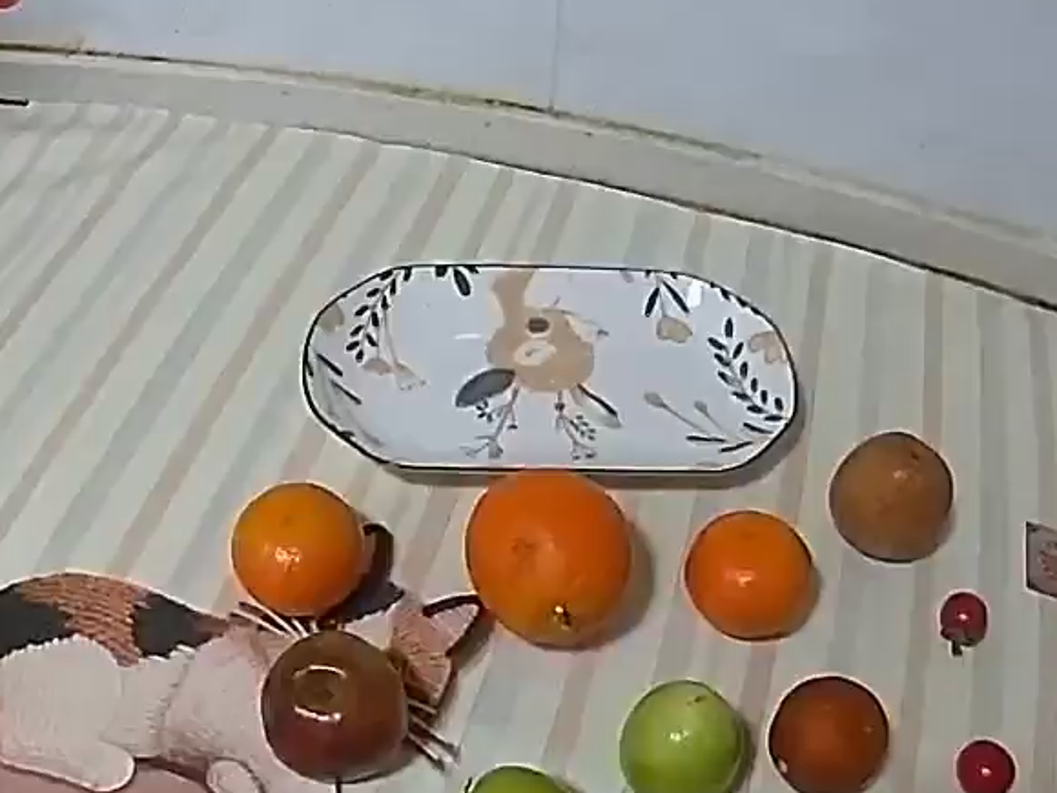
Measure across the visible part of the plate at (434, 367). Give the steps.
True span ≈ 28.0 cm
Edge pixels: (303, 365), (795, 374)
Span in the image = √((795 − 303)² + (374 − 365)²) = 492 px
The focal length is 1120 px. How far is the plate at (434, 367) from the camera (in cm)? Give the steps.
Distance = focal length × true span / span in the image = 1120 × 28.0 / 492 = 63.7 cm
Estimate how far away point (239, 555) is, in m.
0.527
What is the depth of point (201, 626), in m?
0.546
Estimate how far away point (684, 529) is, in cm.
58.2
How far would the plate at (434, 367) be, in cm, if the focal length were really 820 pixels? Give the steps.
Distance = focal length × true span / span in the image = 820 × 28.0 / 492 = 46.7 cm
